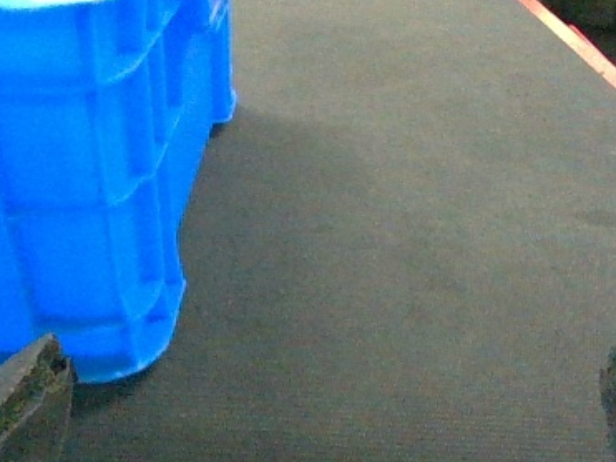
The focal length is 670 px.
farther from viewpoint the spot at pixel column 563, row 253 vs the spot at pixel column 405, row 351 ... the spot at pixel column 563, row 253
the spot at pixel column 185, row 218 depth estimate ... 0.404 metres
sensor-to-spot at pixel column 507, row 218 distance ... 0.423 metres
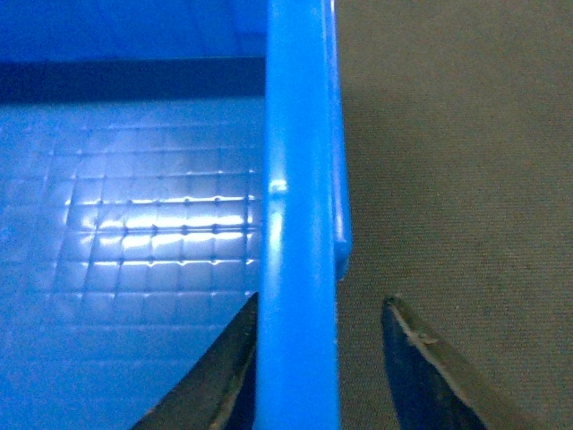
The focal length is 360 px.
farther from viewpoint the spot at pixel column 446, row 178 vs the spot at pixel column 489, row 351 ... the spot at pixel column 446, row 178
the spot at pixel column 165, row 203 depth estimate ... 0.251 metres
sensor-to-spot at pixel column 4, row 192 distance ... 0.259 metres
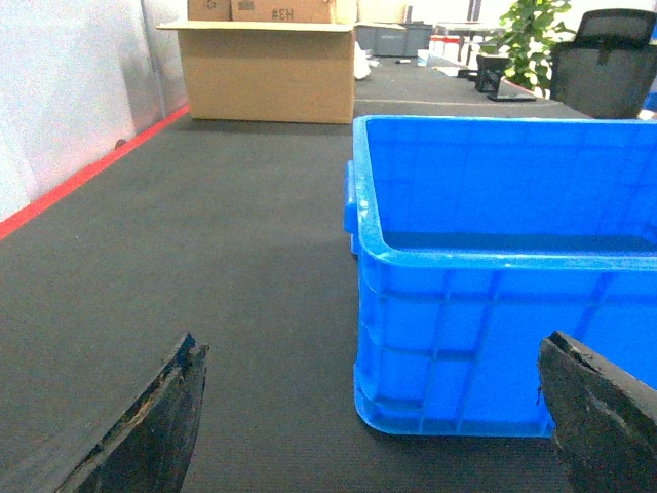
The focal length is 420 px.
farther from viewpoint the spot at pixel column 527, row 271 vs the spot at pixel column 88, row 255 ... the spot at pixel column 88, row 255
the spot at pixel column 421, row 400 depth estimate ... 0.305 metres
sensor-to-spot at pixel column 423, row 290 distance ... 0.245 metres
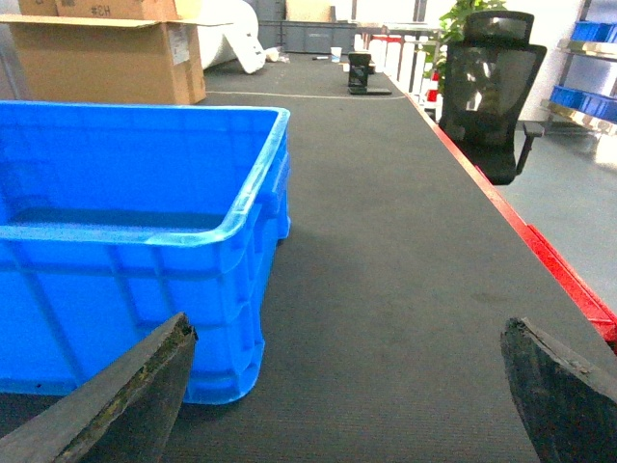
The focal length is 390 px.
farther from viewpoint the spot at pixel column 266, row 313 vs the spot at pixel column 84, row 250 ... the spot at pixel column 266, row 313
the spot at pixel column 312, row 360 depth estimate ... 0.368 metres
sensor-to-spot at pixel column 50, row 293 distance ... 0.260 metres
